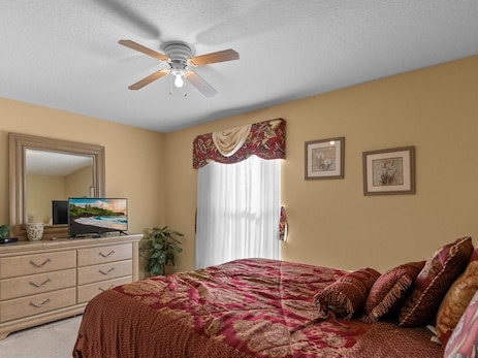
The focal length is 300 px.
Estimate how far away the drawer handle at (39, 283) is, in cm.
310.6
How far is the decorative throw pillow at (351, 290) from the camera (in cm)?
138.0
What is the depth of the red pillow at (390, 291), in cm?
131.9
